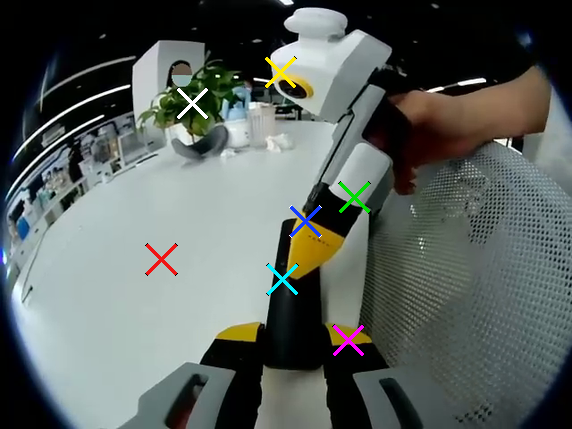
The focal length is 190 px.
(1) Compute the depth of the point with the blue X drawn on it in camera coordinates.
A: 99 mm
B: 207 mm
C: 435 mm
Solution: A
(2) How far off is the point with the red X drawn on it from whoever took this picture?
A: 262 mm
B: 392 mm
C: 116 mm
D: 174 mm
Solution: D
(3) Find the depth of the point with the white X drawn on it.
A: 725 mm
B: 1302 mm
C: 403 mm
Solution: C
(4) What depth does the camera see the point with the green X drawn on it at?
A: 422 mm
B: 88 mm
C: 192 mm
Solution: B
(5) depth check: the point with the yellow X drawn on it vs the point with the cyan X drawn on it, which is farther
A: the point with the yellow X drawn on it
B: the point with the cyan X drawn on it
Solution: B
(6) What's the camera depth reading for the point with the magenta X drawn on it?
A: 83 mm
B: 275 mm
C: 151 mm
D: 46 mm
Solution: A
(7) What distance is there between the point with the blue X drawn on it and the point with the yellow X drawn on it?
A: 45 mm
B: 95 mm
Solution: B
